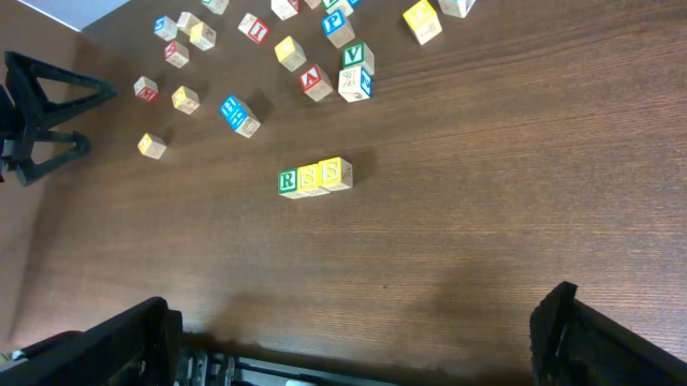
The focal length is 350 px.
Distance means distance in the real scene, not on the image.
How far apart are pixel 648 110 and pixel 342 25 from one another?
1.126 feet

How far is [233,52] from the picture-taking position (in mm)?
609

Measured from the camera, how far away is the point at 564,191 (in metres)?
0.320

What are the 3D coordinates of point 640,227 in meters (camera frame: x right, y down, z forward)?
(0.250, 0.030, 0.287)

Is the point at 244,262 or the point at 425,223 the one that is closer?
the point at 425,223

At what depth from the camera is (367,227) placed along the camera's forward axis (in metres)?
0.408

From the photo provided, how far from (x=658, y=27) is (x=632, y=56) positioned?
3.1 cm

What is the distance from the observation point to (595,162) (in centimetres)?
31.3

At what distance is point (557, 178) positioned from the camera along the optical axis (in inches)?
12.79

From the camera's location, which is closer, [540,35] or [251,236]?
[540,35]

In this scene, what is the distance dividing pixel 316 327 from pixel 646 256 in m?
0.326

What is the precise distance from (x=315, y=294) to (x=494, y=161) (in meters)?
0.253

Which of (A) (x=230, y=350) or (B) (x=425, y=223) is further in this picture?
(A) (x=230, y=350)

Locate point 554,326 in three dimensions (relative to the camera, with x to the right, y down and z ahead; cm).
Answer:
(5.2, 3.3, 8.4)

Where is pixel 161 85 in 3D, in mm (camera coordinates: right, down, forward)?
(-361, -215, 699)

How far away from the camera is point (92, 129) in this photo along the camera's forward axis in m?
0.806

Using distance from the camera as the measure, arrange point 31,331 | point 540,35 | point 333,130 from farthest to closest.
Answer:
point 31,331 > point 333,130 > point 540,35

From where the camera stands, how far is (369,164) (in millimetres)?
425

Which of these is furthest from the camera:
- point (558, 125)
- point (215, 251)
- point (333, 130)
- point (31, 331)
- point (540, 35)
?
point (31, 331)

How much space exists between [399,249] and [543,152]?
173 millimetres

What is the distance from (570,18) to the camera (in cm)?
35.1

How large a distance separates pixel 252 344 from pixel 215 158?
29.4 cm

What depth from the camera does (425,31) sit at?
411 millimetres
